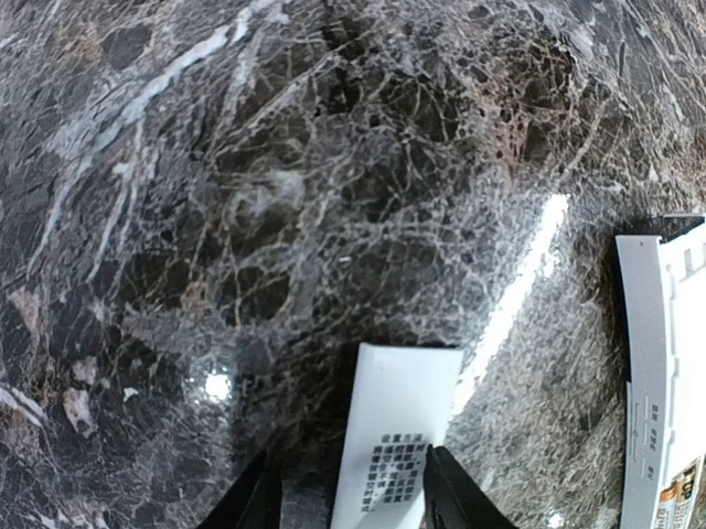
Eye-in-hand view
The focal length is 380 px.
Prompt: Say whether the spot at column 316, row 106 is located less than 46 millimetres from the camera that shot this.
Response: no

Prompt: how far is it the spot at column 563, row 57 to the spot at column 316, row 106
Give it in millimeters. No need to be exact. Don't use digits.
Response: eighty-two millimetres

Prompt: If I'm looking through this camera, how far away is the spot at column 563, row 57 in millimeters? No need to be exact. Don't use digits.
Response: ninety-five millimetres

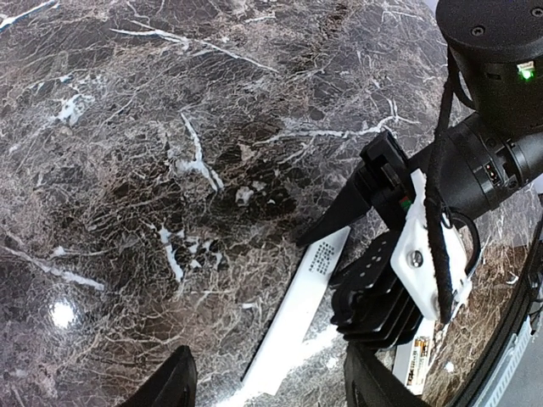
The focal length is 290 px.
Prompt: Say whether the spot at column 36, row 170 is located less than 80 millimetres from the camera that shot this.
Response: no

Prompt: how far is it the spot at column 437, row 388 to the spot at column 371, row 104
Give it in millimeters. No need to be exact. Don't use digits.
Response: three hundred thirty-two millimetres

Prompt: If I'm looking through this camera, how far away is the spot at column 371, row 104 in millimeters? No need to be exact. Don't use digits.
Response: two hundred ninety-nine millimetres

